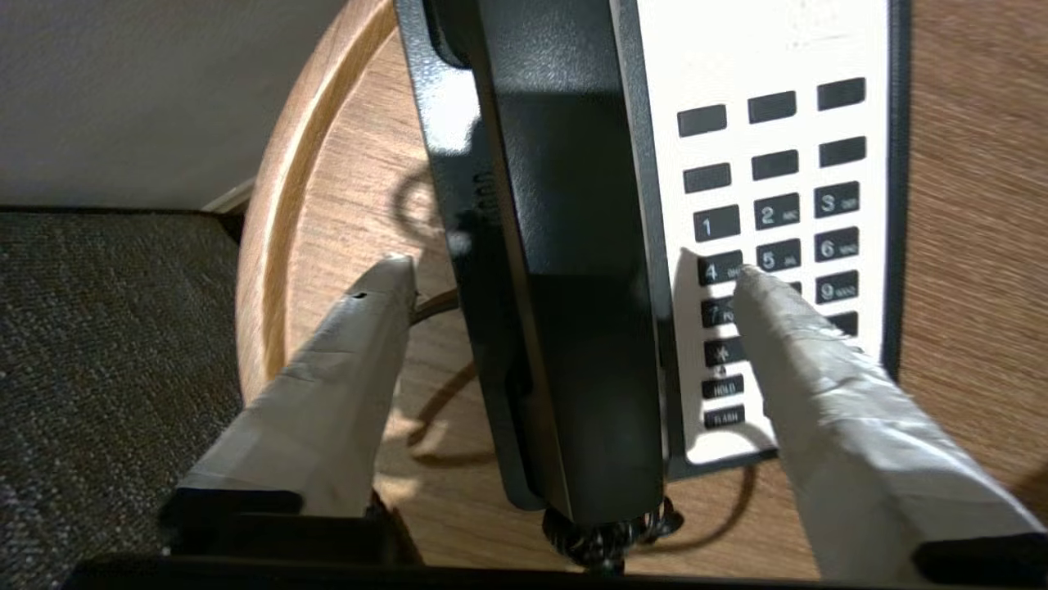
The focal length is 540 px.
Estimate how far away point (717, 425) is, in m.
0.200
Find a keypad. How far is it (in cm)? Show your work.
Position in the image: (715, 220)
Endpoints: (695, 227), (739, 219)
Apparent size = √((739 − 695)² + (227 − 219)²) = 45 px
Real size ≈ 1.5 cm
Depth = focal length × real size ÷ apparent size = 540 × 1.5 ÷ 45 = 18.0 cm
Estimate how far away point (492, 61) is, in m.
0.131
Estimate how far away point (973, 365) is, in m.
0.252
